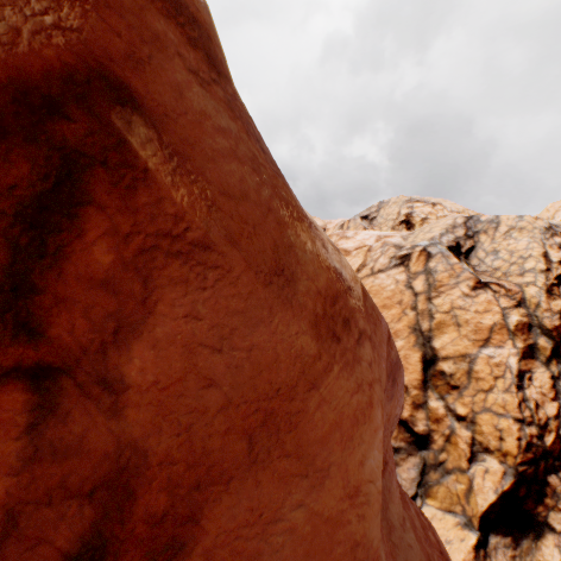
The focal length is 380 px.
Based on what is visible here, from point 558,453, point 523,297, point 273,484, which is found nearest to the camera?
point 273,484

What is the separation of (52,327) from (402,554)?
15.2 ft

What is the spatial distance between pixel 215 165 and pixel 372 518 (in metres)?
3.30

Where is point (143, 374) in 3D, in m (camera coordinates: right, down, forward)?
(-0.80, 0.56, 2.15)

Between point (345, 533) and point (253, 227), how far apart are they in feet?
8.59

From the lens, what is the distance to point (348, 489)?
309 centimetres

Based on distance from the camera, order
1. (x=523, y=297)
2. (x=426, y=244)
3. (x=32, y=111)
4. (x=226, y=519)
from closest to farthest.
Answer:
(x=32, y=111)
(x=226, y=519)
(x=523, y=297)
(x=426, y=244)

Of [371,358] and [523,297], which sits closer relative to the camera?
[371,358]

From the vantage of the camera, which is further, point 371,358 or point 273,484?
point 371,358

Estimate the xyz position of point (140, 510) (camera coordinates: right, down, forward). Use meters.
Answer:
(-0.86, 1.42, 2.20)

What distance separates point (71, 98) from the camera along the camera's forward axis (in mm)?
1970

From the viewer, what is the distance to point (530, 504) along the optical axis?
17777mm

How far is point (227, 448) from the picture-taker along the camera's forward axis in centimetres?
246

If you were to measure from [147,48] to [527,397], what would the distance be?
21.8 meters

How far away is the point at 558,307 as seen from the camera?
792 inches

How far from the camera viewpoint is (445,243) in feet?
77.9

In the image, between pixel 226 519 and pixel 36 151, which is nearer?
pixel 36 151

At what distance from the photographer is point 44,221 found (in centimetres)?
189

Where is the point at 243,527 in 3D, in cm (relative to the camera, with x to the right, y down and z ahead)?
(-27, 176, 255)

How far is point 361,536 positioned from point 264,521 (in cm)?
115

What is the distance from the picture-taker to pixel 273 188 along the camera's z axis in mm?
3160

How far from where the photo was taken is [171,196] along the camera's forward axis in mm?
2197

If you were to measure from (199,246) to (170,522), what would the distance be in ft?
5.82
